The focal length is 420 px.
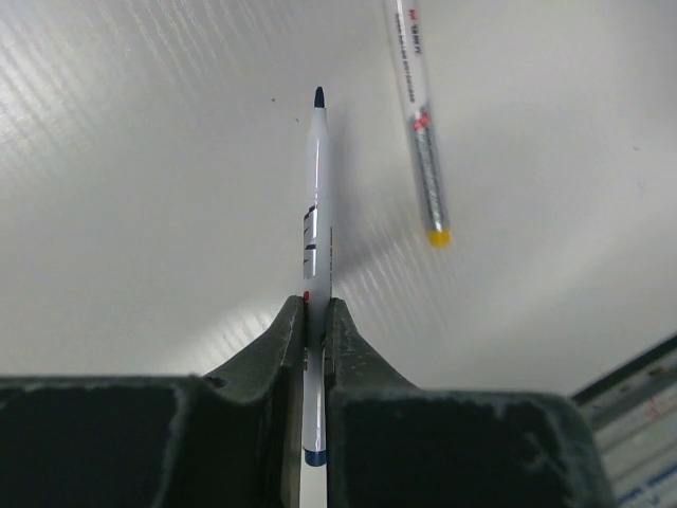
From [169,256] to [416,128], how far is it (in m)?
0.11

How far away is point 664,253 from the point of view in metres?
0.21

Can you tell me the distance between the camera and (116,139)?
0.465 feet

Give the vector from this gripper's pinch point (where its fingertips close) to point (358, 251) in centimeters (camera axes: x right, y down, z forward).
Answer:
(0.7, -2.1, 2.5)

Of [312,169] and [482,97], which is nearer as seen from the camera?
[312,169]

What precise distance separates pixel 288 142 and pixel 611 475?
0.914 ft

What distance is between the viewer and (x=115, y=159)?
14.3 cm

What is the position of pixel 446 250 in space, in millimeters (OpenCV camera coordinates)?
(49, -3, 184)

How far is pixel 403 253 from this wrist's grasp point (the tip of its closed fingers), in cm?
4.5

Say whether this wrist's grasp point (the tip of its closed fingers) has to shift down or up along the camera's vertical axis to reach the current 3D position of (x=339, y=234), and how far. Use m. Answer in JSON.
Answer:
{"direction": "up", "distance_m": 0.028}

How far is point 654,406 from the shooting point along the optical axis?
0.811ft

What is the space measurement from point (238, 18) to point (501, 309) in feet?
0.55

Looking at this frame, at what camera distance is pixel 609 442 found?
24.7 centimetres

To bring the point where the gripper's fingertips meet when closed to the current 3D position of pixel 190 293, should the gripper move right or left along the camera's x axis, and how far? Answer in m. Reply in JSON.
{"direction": "left", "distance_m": 0.059}

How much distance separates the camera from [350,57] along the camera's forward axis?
0.15m

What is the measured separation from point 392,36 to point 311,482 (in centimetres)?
14.7

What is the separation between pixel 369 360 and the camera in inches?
3.49

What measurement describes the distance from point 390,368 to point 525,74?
14.6cm

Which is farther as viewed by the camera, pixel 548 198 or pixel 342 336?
pixel 548 198

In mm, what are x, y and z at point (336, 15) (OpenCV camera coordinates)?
(0, -86, 146)

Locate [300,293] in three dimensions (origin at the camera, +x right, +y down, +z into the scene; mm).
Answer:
(-15, 15, 174)

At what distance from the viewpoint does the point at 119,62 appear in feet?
0.45

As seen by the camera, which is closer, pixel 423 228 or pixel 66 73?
pixel 66 73

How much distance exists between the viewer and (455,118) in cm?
16.8

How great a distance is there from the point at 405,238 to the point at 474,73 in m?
0.07

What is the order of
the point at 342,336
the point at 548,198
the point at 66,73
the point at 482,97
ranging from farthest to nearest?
the point at 548,198
the point at 482,97
the point at 66,73
the point at 342,336

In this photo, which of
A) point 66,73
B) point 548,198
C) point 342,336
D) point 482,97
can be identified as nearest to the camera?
point 342,336
